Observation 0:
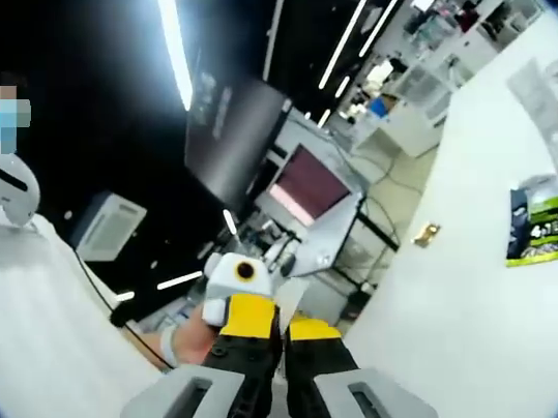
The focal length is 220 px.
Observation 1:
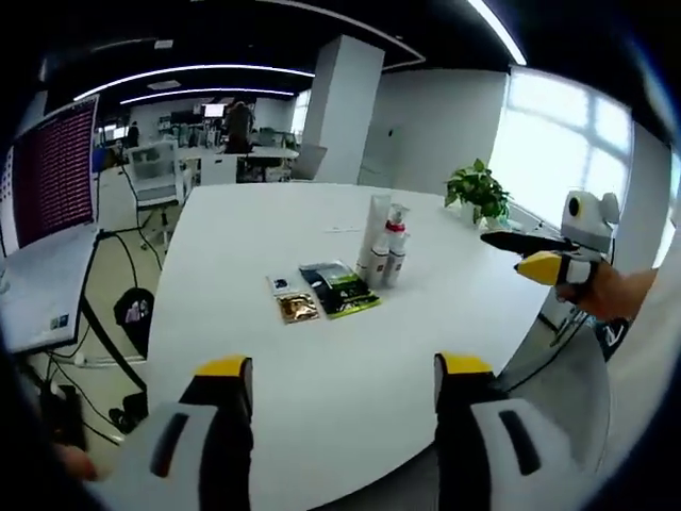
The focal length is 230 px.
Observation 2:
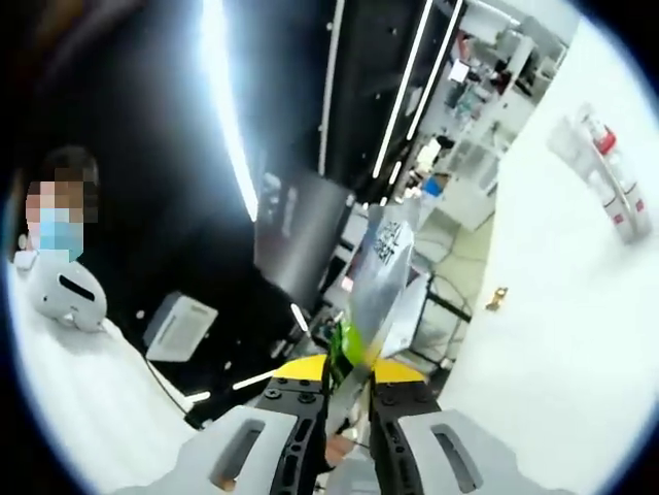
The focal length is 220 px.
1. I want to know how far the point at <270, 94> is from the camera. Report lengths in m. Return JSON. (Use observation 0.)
{"estimate_m": 0.490}
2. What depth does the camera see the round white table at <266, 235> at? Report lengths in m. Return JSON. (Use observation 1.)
{"estimate_m": 0.582}
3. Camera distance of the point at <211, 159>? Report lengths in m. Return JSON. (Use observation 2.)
{"estimate_m": 1.718}
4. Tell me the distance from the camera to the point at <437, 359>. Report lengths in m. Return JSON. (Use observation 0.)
{"estimate_m": 0.180}
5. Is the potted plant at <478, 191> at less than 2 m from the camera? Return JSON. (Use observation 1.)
{"estimate": true}
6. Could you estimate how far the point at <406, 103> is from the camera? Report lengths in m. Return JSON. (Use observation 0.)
{"estimate_m": 1.959}
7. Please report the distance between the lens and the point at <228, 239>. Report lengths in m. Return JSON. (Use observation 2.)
{"estimate_m": 2.515}
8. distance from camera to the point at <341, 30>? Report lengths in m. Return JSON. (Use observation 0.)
{"estimate_m": 3.373}
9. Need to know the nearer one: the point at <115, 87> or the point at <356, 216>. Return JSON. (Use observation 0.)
{"estimate": "point at <356, 216>"}
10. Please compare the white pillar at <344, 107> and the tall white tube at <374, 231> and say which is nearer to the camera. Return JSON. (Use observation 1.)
{"estimate": "tall white tube"}
